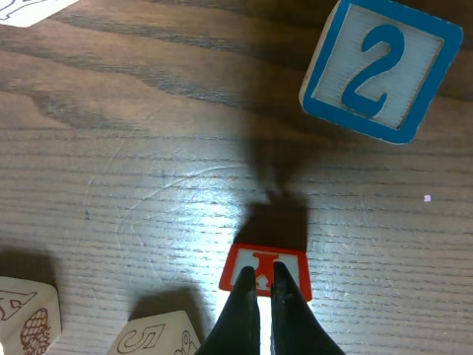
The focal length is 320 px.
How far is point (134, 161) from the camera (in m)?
0.122
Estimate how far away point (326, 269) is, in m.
0.127
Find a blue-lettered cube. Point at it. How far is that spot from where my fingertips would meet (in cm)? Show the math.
Where the fingertips would meet: at (254, 293), depth ≈ 9.5 cm
Blue-lettered cube: at (388, 47), depth ≈ 7.5 cm
Forward = object depth - fingertip depth = 7.5 - 9.5 = -2.0 cm
Right of the fingertips ≈ 3.2 cm
Down from the fingertips ≈ -6.5 cm
Straight-line distance = sqrt(forward^2 + right^2 + down^2) = sqrt((-2.0)^2 + 3.2^2 + (-6.5)^2) = 7.5 cm
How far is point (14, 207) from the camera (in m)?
0.133
